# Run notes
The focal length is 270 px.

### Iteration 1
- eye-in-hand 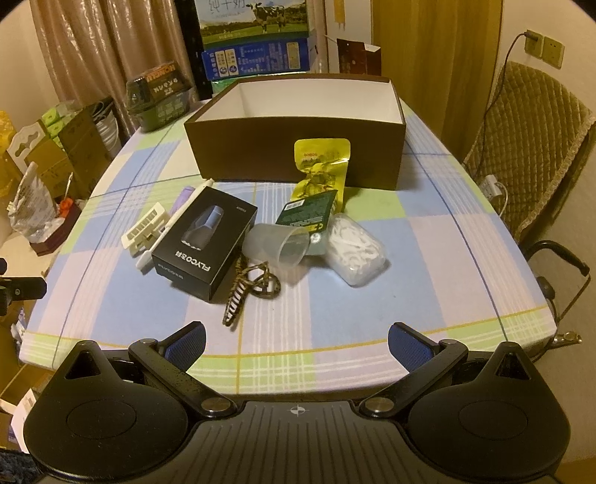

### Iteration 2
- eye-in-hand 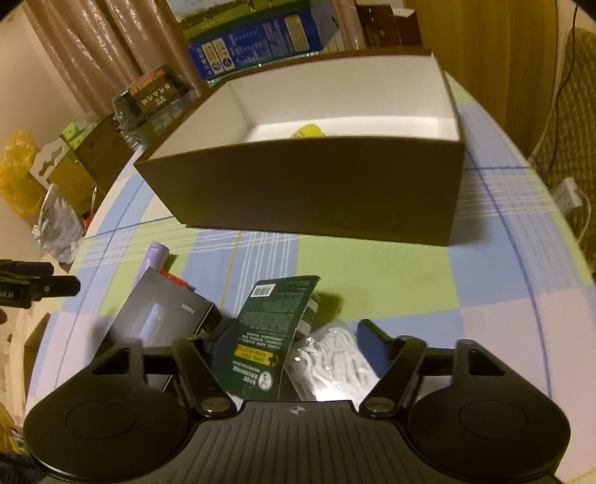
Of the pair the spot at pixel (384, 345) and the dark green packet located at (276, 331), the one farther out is the dark green packet located at (276, 331).
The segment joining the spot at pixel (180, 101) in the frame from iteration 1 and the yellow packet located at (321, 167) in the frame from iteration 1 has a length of 58.5 cm.
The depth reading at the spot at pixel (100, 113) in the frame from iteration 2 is 141.5 cm.
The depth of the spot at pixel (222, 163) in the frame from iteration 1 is 44.5 cm.
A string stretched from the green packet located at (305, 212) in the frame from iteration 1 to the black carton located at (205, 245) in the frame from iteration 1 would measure 13.8 cm.
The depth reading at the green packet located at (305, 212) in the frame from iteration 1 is 36.5 cm.
